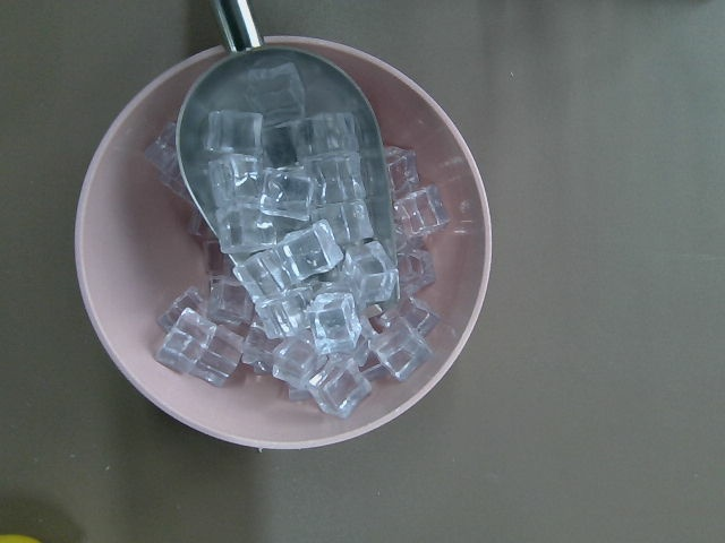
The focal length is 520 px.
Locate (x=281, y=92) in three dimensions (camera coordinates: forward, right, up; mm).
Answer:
(258, -41, 88)

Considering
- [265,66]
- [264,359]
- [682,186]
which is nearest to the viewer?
[265,66]

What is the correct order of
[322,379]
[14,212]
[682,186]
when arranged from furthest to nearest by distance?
[682,186]
[14,212]
[322,379]

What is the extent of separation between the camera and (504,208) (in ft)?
1.19

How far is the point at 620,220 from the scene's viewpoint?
0.37 m

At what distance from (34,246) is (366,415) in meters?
0.24

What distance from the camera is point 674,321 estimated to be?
0.37 m

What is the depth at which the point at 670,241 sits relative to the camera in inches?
14.54

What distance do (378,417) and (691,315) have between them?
0.833ft

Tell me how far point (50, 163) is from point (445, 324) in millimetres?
274

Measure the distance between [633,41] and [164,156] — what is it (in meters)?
0.33

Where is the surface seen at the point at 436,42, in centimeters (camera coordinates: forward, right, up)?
(35.9, 5.0, 15.6)

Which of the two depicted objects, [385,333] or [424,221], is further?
[424,221]

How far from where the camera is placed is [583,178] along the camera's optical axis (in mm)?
365

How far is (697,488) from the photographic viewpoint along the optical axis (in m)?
0.37

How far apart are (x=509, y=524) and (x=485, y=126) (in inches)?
10.85

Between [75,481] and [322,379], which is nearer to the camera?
[322,379]

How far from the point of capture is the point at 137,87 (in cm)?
34.6

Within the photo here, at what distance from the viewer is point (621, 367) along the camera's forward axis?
0.37 meters

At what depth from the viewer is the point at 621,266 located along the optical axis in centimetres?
36.7

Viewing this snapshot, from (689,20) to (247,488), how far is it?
0.45m

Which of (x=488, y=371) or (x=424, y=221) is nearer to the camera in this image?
(x=424, y=221)

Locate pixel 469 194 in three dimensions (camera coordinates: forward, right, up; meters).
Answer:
(0.271, 0.055, 0.039)
